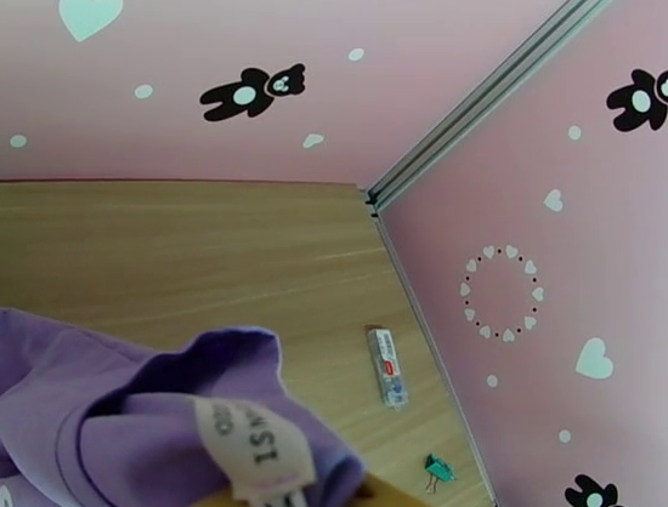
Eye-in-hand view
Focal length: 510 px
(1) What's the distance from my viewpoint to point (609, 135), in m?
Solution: 0.681 m.
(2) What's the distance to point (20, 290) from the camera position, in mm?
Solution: 514 mm.
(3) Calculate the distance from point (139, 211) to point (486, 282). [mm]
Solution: 584 mm.
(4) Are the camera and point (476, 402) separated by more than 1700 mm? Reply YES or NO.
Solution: NO.
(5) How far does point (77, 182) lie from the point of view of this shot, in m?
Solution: 0.632 m.
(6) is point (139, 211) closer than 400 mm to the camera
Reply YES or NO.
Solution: NO.
